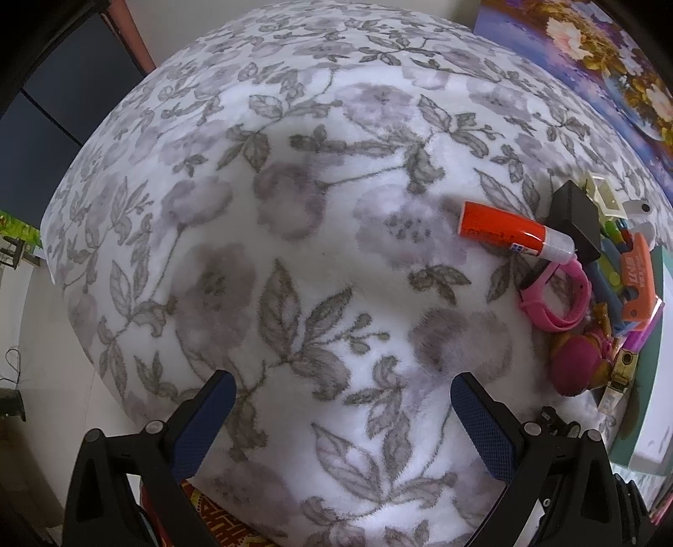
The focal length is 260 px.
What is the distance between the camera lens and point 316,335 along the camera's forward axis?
135mm

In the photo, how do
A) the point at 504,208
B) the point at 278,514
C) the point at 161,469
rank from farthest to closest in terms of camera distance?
1. the point at 504,208
2. the point at 278,514
3. the point at 161,469

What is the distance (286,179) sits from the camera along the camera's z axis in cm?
15.5

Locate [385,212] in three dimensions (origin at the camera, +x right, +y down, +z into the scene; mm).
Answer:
(26, -50, 147)

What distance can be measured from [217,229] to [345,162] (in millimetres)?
96

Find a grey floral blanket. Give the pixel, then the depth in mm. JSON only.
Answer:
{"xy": [295, 236], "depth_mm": 147}

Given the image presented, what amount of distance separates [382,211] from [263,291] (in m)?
0.084

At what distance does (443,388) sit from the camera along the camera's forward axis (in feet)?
0.413

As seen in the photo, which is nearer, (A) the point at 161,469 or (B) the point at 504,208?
(A) the point at 161,469

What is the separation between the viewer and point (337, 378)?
0.429 feet

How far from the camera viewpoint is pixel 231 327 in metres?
0.139

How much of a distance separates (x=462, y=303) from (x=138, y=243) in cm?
23.5

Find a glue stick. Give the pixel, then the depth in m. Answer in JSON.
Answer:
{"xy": [511, 234], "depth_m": 0.115}

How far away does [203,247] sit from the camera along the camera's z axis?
150 millimetres

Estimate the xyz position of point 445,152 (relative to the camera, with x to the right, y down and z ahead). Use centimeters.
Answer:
(7.5, -10.3, 15.4)

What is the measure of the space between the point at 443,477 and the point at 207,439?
0.127 metres

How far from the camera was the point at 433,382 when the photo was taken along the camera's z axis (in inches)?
5.00

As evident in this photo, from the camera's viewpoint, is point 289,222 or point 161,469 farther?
point 289,222

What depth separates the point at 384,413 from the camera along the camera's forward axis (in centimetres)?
12.5
